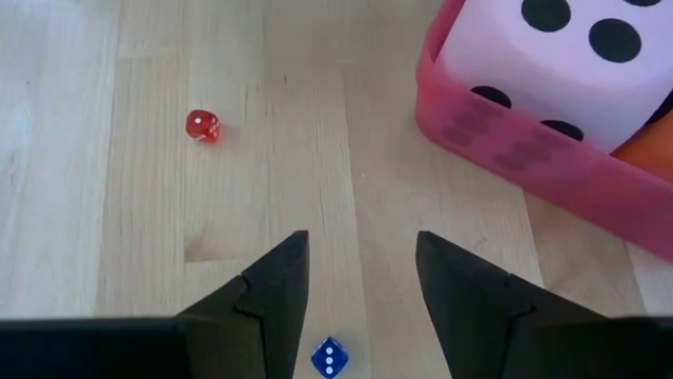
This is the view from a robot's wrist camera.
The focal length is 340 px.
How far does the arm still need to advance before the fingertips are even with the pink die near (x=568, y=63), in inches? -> 1.4 inches
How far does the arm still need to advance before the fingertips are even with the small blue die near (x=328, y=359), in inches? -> 1.1 inches
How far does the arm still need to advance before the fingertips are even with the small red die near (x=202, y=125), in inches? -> 3.7 inches
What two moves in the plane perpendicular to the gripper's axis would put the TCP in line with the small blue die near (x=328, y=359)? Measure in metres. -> 0.014 metres to the left, 0.076 metres down
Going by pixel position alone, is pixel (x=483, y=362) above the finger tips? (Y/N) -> N
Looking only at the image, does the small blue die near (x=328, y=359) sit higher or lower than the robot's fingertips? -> lower
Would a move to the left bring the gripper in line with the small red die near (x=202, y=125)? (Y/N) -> Y
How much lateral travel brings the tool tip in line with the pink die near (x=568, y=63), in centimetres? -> 7.4 centimetres to the right
